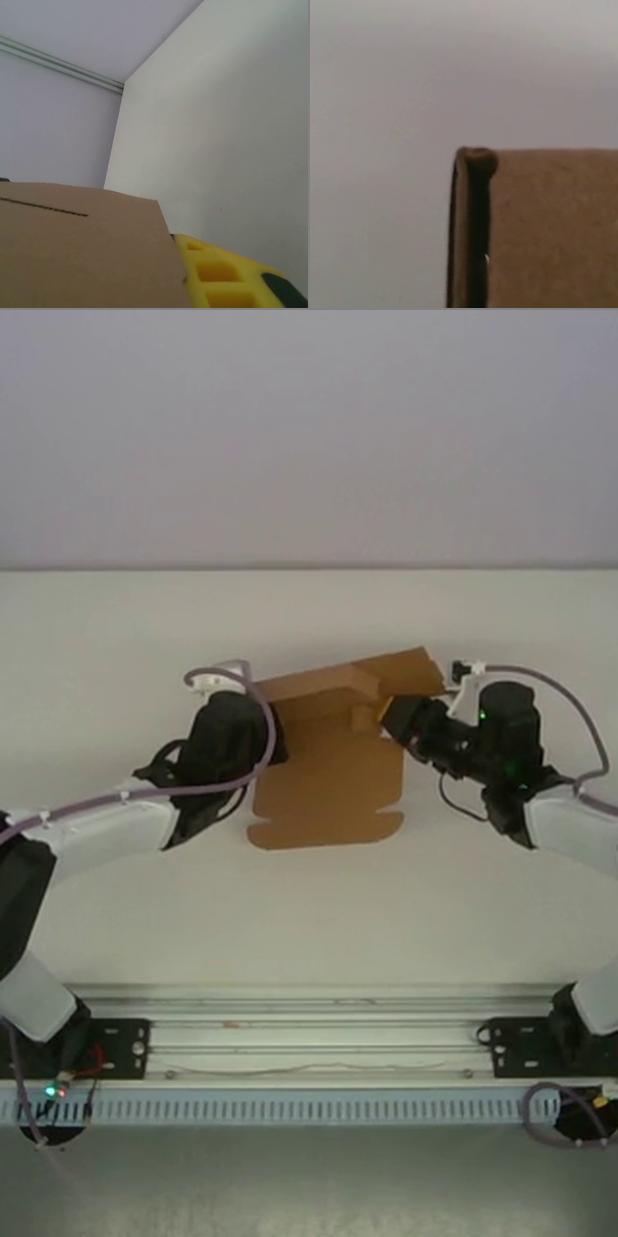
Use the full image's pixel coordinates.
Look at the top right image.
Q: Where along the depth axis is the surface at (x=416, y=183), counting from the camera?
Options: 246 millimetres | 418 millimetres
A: 246 millimetres
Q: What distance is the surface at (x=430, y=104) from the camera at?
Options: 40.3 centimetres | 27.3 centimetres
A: 27.3 centimetres
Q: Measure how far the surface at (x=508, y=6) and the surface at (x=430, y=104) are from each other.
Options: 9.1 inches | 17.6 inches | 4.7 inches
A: 4.7 inches
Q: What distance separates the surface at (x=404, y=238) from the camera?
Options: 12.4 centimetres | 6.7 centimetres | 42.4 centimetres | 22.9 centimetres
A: 22.9 centimetres
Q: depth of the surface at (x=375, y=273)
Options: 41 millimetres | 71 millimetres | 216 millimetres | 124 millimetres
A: 216 millimetres
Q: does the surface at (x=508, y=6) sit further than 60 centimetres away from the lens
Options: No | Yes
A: No
